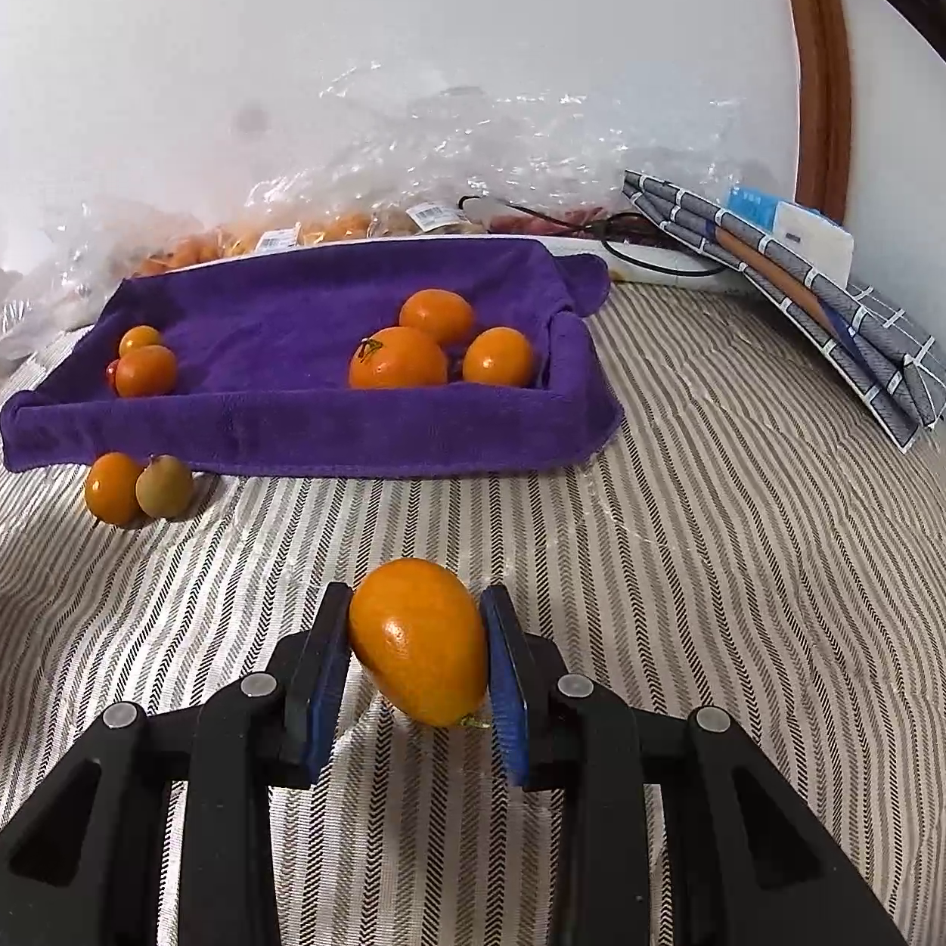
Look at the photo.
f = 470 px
**In terms of the image's left and right, which way does the oblong orange fruit at (417, 638) go to reach the purple towel-lined tray at (262, 334)?**
Left.

**If the gripper fingers can only open to 5 cm, is the oblong orange fruit at (417, 638) narrow enough to fit between them? Yes or no?**
Yes.

**On screen, must the oblong orange fruit at (417, 638) move down or up to reach the purple towel-lined tray at (262, 334)?**
Up.

**Which is it for the oblong orange fruit at (417, 638) to reach the purple towel-lined tray at (262, 334): farther from the camera, or closer to it?**
Farther.

